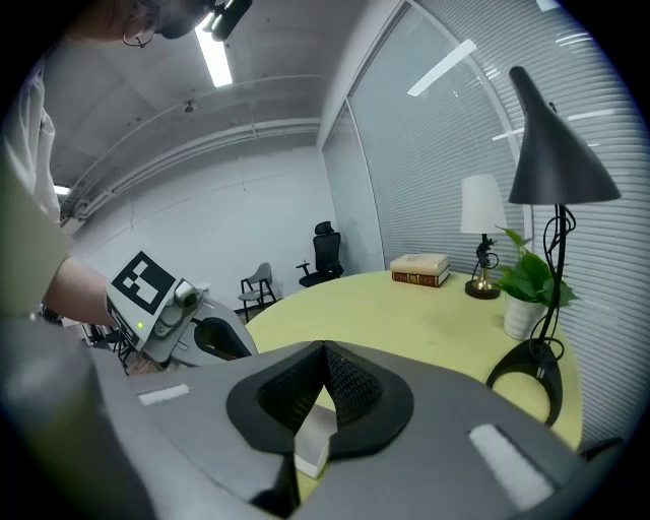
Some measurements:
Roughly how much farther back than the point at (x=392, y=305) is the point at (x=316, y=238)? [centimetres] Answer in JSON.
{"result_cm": 188.9}

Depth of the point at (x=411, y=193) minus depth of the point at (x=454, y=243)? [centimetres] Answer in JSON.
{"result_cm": 20.4}

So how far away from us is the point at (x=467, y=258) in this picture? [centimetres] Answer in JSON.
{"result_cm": 62.3}

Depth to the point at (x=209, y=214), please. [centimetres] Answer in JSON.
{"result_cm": 213.9}

